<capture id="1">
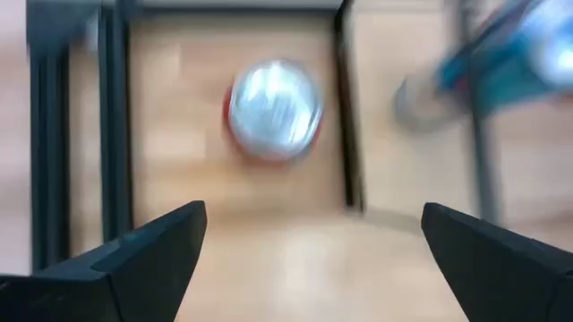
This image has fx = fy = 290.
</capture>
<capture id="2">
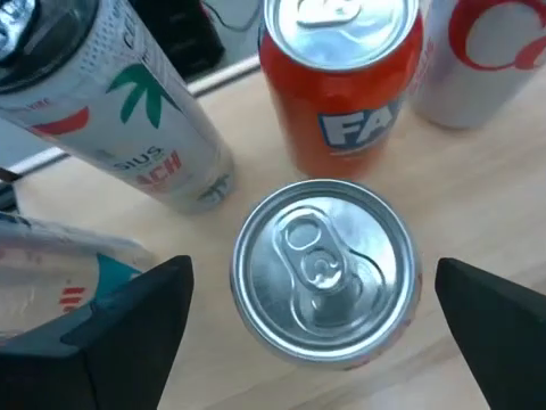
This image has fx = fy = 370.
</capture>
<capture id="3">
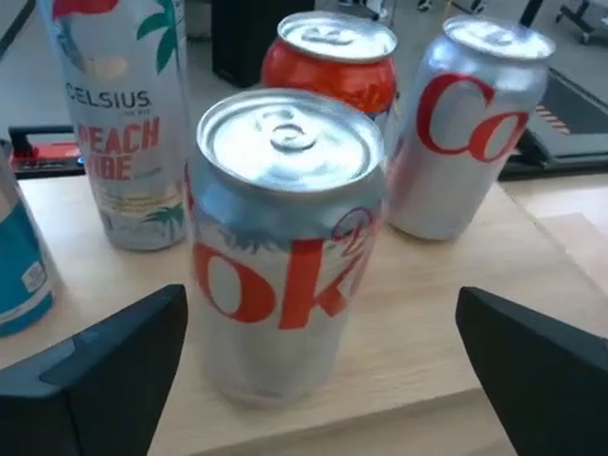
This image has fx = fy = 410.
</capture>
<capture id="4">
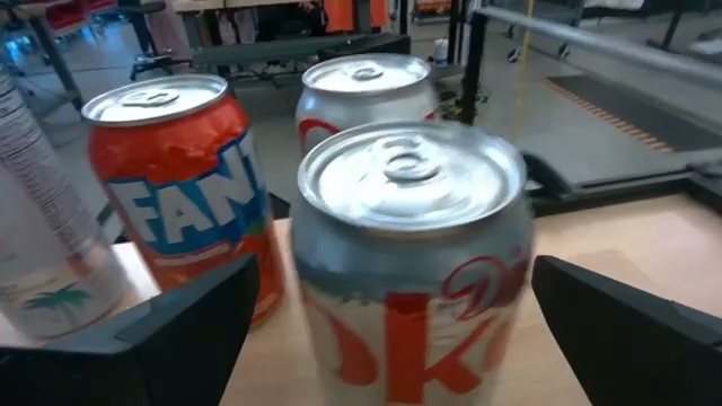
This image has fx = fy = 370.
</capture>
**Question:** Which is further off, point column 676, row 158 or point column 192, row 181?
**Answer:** Point column 676, row 158.

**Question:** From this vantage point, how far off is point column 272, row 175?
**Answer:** ~220.5 centimetres.

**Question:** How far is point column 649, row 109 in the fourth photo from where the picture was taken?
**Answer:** ~256.4 centimetres.

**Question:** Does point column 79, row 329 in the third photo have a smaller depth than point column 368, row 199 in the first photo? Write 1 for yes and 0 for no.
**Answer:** 1

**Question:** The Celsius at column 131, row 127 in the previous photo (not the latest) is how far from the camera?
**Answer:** ~18.1 centimetres.

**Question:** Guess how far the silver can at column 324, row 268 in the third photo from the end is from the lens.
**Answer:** ~10.8 centimetres.

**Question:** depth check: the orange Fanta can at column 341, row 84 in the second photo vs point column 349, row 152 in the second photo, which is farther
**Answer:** Point column 349, row 152 in the second photo.

